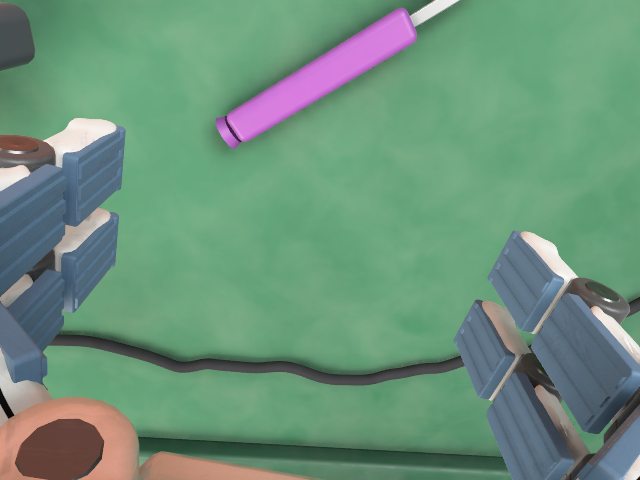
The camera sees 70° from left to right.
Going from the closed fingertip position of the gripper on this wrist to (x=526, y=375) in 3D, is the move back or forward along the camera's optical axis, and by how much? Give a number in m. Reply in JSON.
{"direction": "back", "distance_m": 0.020}

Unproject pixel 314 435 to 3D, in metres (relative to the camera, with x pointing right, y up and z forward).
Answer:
(-0.006, -0.204, 0.478)

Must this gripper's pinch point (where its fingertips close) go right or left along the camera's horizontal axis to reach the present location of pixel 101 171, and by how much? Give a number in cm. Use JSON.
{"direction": "left", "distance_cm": 5.4}

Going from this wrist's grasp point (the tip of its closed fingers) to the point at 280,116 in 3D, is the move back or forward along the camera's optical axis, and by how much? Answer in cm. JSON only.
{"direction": "forward", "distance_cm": 14.7}

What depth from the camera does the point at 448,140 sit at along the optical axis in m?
0.33

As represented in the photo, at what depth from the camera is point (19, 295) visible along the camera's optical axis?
0.10 m

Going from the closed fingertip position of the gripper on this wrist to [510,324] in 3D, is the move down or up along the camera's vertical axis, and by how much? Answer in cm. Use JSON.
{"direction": "down", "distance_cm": 2.5}

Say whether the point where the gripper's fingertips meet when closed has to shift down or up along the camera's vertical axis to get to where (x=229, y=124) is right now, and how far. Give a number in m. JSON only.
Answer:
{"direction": "up", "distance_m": 0.078}

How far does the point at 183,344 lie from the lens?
0.42m

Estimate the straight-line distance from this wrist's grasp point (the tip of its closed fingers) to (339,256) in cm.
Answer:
22.5

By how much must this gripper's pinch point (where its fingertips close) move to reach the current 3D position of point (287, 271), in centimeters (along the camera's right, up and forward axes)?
(-2.4, -2.4, 23.1)

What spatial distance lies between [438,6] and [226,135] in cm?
15.1

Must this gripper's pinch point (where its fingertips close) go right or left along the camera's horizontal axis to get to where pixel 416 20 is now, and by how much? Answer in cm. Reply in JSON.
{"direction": "right", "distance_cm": 6.1}

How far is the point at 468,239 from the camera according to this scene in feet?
1.20

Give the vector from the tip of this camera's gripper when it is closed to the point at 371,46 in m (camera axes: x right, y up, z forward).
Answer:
(0.034, 0.118, 0.126)

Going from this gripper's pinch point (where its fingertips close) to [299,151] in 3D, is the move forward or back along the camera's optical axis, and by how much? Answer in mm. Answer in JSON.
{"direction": "forward", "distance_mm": 181}

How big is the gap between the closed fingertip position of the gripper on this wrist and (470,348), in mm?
64

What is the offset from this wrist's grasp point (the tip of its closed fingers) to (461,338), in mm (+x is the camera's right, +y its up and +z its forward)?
(53, -32, 12)

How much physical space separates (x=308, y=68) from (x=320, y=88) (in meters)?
0.01

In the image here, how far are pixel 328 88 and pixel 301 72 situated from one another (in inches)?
0.76
